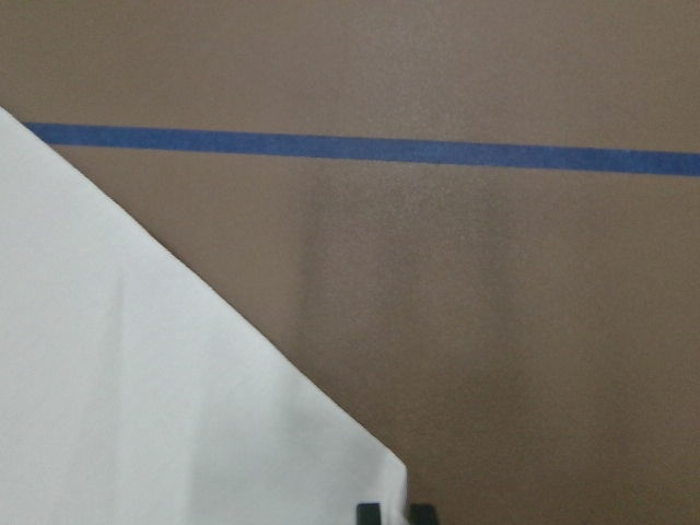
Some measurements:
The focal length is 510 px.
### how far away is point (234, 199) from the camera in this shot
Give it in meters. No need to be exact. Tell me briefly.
The camera sees point (234, 199) at a depth of 0.20 m.

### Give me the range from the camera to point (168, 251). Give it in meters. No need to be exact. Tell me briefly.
The camera is separated from point (168, 251) by 0.19 m.

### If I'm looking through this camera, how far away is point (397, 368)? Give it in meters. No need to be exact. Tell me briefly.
The camera sees point (397, 368) at a depth of 0.17 m.

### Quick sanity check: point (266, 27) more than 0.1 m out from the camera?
Yes

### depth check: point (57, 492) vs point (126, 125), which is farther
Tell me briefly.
Comparing how far point (57, 492) and point (126, 125) are from the camera, the farther is point (126, 125).

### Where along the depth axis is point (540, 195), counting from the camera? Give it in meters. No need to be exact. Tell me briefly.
Measured from the camera, point (540, 195) is 0.19 m away.

